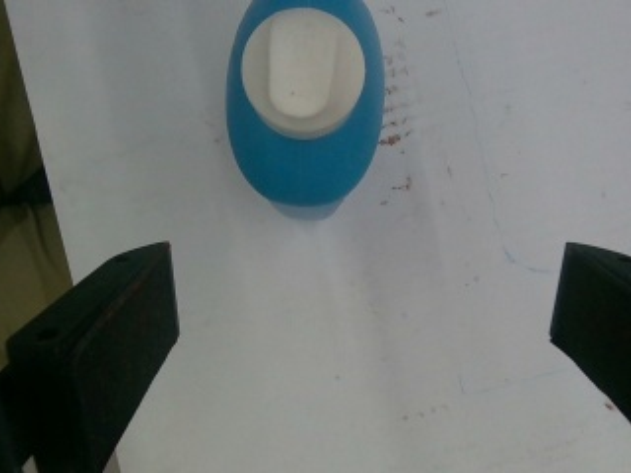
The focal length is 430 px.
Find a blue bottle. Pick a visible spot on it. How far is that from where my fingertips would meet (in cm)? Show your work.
Where the fingertips would meet: pixel (356, 261), depth: about 11.2 cm
Blue bottle: pixel (306, 66), depth: about 10.3 cm
Forward = object depth - fingertip depth = 10.3 - 11.2 = -0.9 cm
Right of the fingertips: about -1.3 cm
Down from the fingertips: about -4.8 cm
Straight-line distance = sqrt(forward^2 + right^2 + down^2) = sqrt((-0.9)^2 + (-1.3)^2 + (-4.8)^2) = 5.1 cm
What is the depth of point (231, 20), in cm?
29.8
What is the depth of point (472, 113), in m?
0.30
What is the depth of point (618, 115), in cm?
30.6
